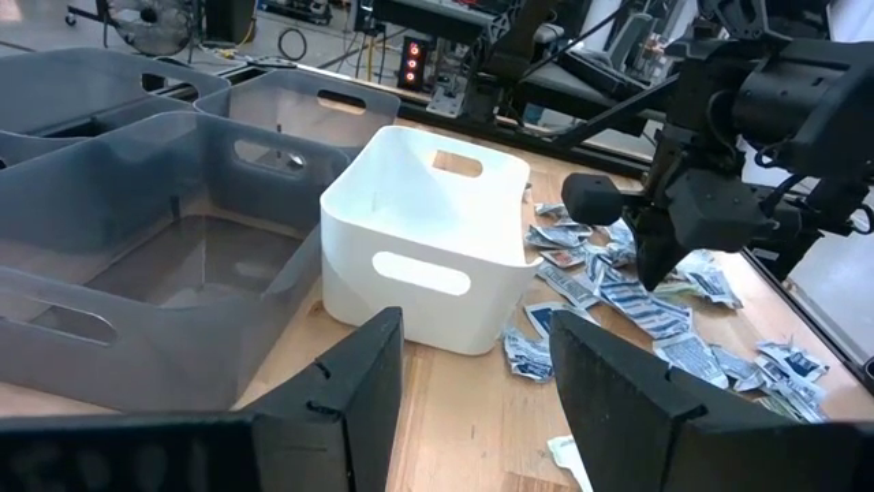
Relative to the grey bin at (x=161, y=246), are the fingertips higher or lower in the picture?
In the picture, the fingertips appear lower than the grey bin at (x=161, y=246).
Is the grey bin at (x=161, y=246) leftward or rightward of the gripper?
Left, no doubt.
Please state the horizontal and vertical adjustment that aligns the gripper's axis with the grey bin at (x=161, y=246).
You'd move 23.3 cm left and 6.1 cm down.
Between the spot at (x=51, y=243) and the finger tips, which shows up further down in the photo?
In the photo, the finger tips appear further down.
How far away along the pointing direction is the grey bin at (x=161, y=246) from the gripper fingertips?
23.1 cm more.
